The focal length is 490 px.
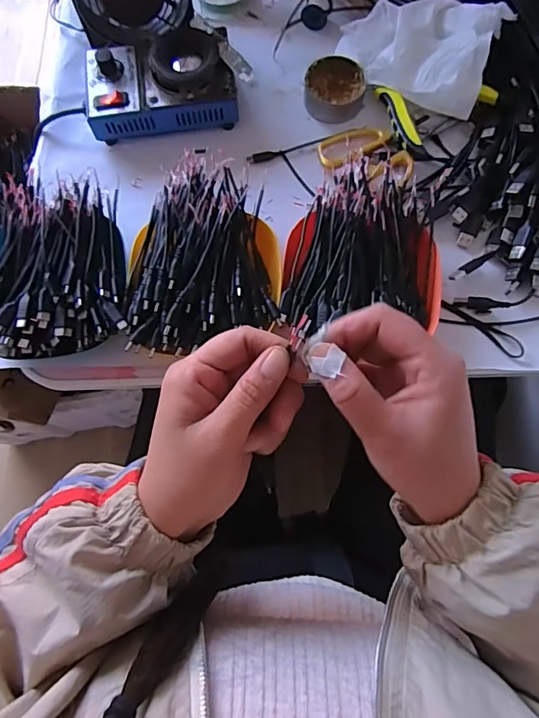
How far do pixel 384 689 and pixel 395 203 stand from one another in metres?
0.356

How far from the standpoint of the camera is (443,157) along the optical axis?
1.619 feet

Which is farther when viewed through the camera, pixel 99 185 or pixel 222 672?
pixel 99 185

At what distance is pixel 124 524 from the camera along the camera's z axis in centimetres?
27.0

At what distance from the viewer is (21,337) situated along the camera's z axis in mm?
401

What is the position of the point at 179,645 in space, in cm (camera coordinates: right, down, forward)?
(-4.8, 15.0, 26.4)

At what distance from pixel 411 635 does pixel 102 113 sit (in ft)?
1.640

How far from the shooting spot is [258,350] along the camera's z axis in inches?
10.72

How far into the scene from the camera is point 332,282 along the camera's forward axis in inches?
16.21

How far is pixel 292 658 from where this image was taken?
26.8cm

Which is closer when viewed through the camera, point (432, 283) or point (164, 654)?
point (164, 654)

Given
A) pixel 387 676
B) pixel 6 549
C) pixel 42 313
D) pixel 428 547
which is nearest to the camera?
pixel 387 676

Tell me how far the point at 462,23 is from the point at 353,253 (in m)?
0.274

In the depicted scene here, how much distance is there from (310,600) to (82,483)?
0.590 ft

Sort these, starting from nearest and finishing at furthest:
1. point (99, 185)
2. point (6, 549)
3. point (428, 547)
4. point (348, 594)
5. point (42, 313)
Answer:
point (428, 547), point (6, 549), point (348, 594), point (42, 313), point (99, 185)

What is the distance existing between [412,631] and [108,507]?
18.6cm

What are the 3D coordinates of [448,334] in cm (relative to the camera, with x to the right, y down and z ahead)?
(16.2, -2.4, 44.3)

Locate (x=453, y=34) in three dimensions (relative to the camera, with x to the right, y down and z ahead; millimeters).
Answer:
(184, -326, 473)

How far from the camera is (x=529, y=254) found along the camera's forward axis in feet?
1.432

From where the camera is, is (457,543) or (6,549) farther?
(6,549)

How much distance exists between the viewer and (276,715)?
0.238 m

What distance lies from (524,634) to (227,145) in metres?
0.478

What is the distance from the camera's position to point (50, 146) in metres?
0.505
